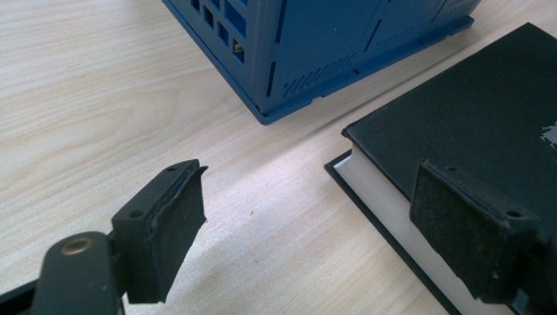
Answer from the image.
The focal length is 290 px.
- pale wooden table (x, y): (x=99, y=99)
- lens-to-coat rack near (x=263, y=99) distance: No coat rack visible
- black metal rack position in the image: Not found
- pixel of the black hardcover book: (x=473, y=124)
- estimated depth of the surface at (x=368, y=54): 0.201m
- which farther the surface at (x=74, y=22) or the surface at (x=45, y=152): The surface at (x=74, y=22)
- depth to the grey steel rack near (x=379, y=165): Grey steel rack not found
